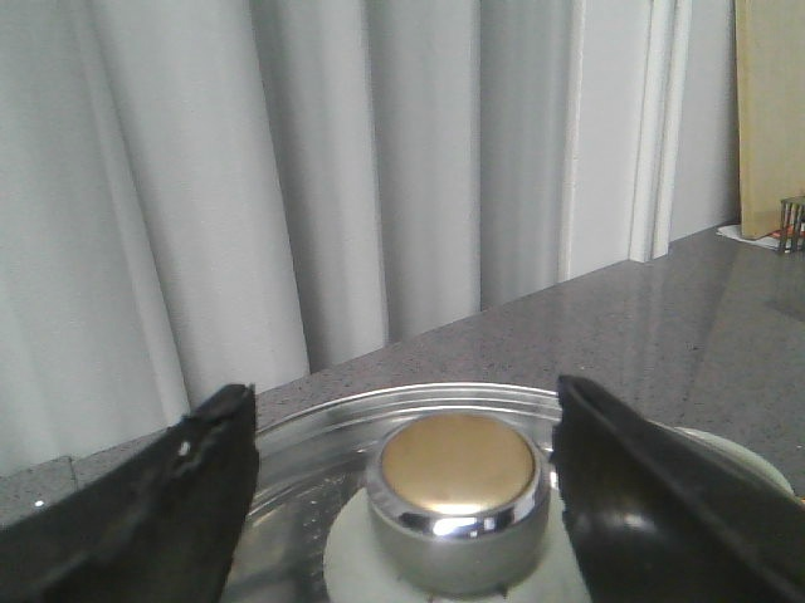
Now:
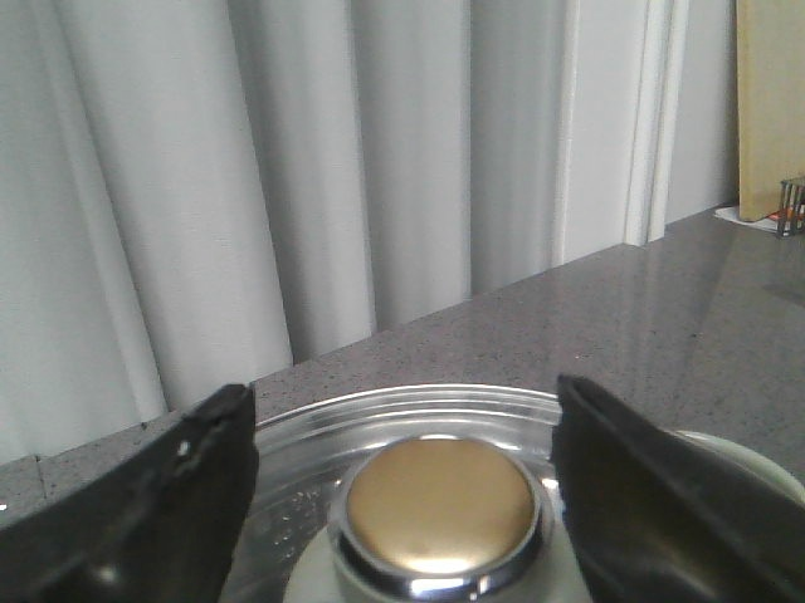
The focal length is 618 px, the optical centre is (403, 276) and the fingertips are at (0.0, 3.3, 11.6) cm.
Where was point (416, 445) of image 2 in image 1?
[437, 418]
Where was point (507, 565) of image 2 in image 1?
[513, 508]
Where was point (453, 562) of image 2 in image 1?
[469, 505]
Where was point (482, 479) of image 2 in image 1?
[494, 443]
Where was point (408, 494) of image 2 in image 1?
[431, 455]
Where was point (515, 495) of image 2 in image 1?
[519, 456]
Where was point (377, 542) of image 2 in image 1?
[408, 492]
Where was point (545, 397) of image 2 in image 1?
[550, 395]
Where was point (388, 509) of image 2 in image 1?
[414, 467]
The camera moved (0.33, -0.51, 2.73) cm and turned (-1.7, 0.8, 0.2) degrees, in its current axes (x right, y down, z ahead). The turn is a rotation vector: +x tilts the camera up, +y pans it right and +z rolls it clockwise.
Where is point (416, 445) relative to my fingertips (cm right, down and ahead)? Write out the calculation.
Match in image 1: (437, 418)
Lens distortion: small
Without the rotation = (437, 418) rotated by (1.7, -0.8, -0.2) degrees = (429, 399)
Shift in y = 399 − 445 = -46 px
Pixels from centre = 399 − 276 = 123 px
Depth = (focal length × move down − pixels from centre × move ahead) ÷ shift = (618 × (-0.51) − 123 × 2.73) ÷ (-46) = (-315.18 − 335.79) ÷ (-46) = -650.97 ÷ (-46) = 14.2 cm
Right of the camera = (x − centre x) × depth ÷ focal length = (416 − 403) × 14.2 ÷ 618 = 0.3 cm
Down from the camera = (y − centre y) × depth ÷ focal length = (445 − 276) × 14.2 ÷ 618 = 3.9 cm
From the fingertips = (right, down, depth) − fingertips = (0.3, 3.9, 14.2) − (0.0, 3.3, 11.6) = (0.3, 0.6, 2.6) cm
Between the fingers? no
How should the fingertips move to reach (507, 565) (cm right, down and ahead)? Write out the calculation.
Match in image 1: (513, 508)
Lens distortion: small
Without the rotation = (513, 508) rotated by (1.7, -0.8, -0.2) degrees = (504, 486)
Shift in y = 486 − 565 = -79 px
Pixels from centre = 486 − 276 = 210 px
Depth = (focal length × move down − pixels from centre × move ahead) ÷ shift = (618 × (-0.51) − 210 × 2.73) ÷ (-79) = (-315.18 − 573.3) ÷ (-79) = -888.48 ÷ (-79) = 11.2 cm
Right of the camera = (x − centre x) × depth ÷ focal length = (507 − 403) × 11.2 ÷ 618 = 1.9 cm
Down from the camera = (y − centre y) × depth ÷ focal length = (565 − 276) × 11.2 ÷ 618 = 5.2 cm
From the fingertips = (right, down, depth) − fingertips = (1.9, 5.2, 11.2) − (0.0, 3.3, 11.6) = (1.9, 1.9, -0.4) cm
Between the fingers? maybe
